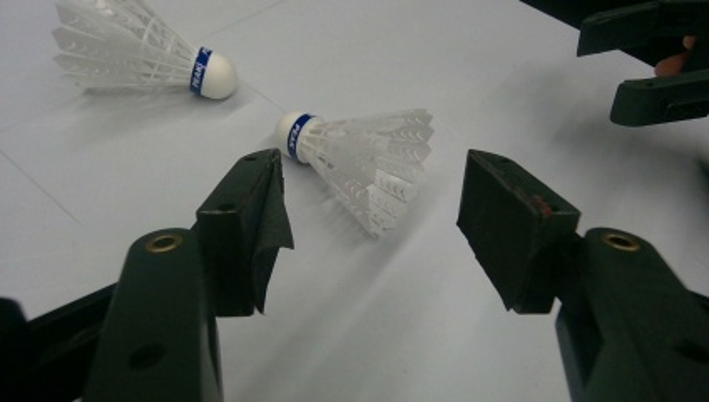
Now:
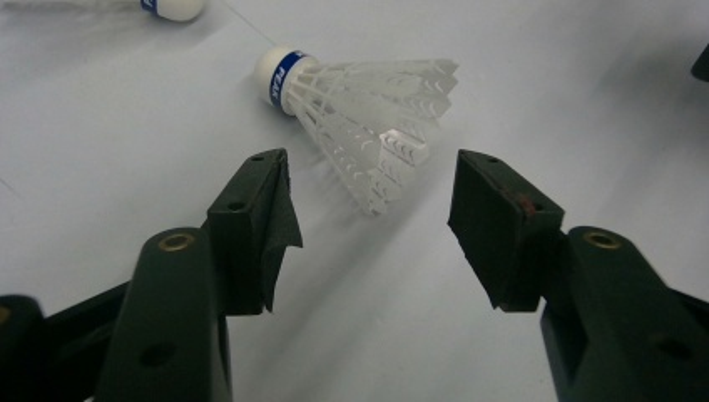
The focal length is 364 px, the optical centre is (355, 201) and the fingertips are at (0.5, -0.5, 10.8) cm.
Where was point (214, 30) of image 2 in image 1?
[242, 105]
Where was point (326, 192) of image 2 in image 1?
[332, 223]
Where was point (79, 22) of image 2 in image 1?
[139, 102]
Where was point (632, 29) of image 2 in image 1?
[574, 100]
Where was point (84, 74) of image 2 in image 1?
[140, 137]
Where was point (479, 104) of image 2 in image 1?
[456, 155]
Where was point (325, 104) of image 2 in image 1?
[332, 149]
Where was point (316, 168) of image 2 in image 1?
[325, 204]
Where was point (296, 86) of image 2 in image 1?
[309, 137]
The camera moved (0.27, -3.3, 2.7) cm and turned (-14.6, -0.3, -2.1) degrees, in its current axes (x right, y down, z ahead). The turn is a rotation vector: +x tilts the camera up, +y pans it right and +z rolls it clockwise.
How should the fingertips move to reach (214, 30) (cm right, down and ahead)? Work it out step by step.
In image 1: (242, 105)
Lens distortion: small
Corrected for the turn = (242, 105) rotated by (14.6, 0.3, 2.1) degrees = (237, -8)
Parallax in y = -8 - 30 = -38 px
Pixels from centre = -8 - 201 = -209 px
Depth = (focal length × move down - pixels from centre × move ahead) / parallax = (364 × (-3.3) - (-209) × 2.7) / (-38) = (-1201.2 - (-564.3)) / (-38) = -636.9 / (-38) = 16.8 cm
Right of the camera = (x - centre x) × depth / focal length = (214 - 355) × 16.8 / 364 = -6.5 cm
Down from the camera = (y - centre y) × depth / focal length = (30 - 201) × 16.8 / 364 = -7.9 cm
From the fingertips = (right, down, depth) - fingertips = (-6.5, -7.9, 16.8) - (0.5, -0.5, 10.8) = (-7.0, -7.4, 6.0) cm
Between the fingers? no
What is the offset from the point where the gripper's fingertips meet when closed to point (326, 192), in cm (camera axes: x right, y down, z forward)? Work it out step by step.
In image 1: (332, 223)
Lens distortion: small
Corrected for the turn = (332, 223) rotated by (14.6, 0.3, 2.1) degrees = (334, 128)
Parallax in y = 128 - 192 = -64 px
Pixels from centre = 128 - 201 = -73 px
Depth = (focal length × move down - pixels from centre × move ahead) / parallax = (364 × (-3.3) - (-73) × 2.7) / (-64) = (-1201.2 - (-197.1)) / (-64) = -1004.1 / (-64) = 15.7 cm
Right of the camera = (x - centre x) × depth / focal length = (326 - 355) × 15.7 / 364 = -1.3 cm
Down from the camera = (y - centre y) × depth / focal length = (192 - 201) × 15.7 / 364 = -0.4 cm
From the fingertips = (right, down, depth) - fingertips = (-1.3, -0.4, 15.7) - (0.5, -0.5, 10.8) = (-1.8, 0.1, 4.9) cm
Between the fingers? no
